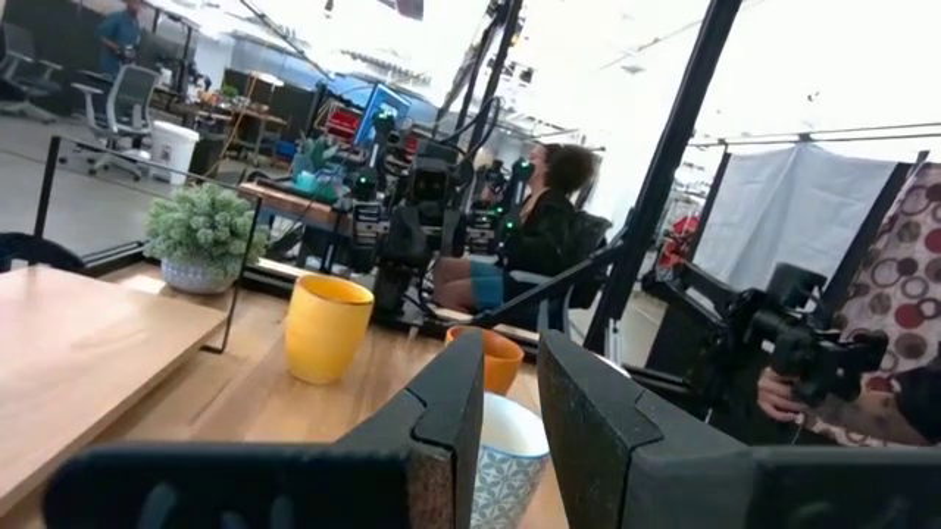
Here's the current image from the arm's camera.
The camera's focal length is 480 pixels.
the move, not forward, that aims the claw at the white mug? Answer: Right: 23 millimetres, down: 184 millimetres.
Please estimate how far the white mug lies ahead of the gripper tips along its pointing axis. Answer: ~205 millimetres.
